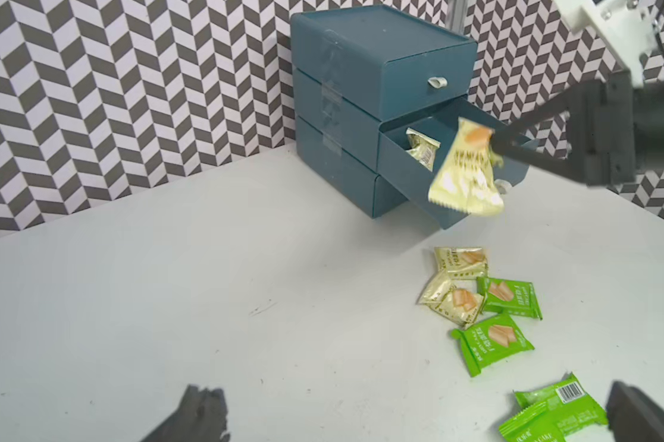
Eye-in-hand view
Would you say the claw sits to the right of the yellow packet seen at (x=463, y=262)? (Y/N)
=> N
The yellow packet doesn't move. Which direction in the frame, up or down, does the top drawer seen at (x=395, y=65) have to travel to reach it?
=> down
